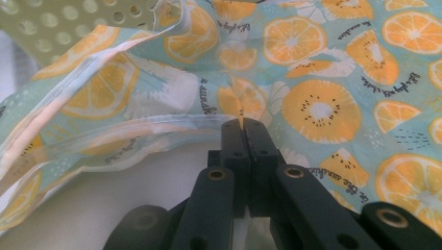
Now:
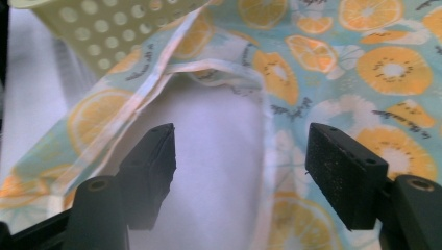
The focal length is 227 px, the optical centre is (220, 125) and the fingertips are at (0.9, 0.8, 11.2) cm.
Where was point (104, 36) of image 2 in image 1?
[54, 31]
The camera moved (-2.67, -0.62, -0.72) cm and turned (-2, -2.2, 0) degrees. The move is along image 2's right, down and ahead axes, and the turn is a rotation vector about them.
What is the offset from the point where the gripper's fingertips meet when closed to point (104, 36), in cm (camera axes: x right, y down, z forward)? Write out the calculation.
Same point in image 1: (54, 31)
Lens distortion: small
With the camera's turn undone = (54, 31) rotated by (2, 2.2, 0) degrees = (65, 24)
Parallax in x = 65 − 104 = -39 px
Pixels from centre = 65 − 220 = -155 px
Depth = (focal length × move right − pixels from centre × move ahead) / parallax = (227 × (-2.67) − (-155) × (-0.72)) / (-39) = (-606.09 − 111.6) / (-39) = -717.69 / (-39) = 18.4 cm
Right of the camera = (x − centre x) × depth / focal length = (104 − 220) × 18.4 / 227 = -9.4 cm
Down from the camera = (y − centre y) × depth / focal length = (36 − 125) × 18.4 / 227 = -7.2 cm
From the fingertips = (right, down, depth) − fingertips = (-9.4, -7.2, 18.4) − (0.9, 0.8, 11.2) = (-10.3, -8.0, 7.2) cm
Between the fingers? no
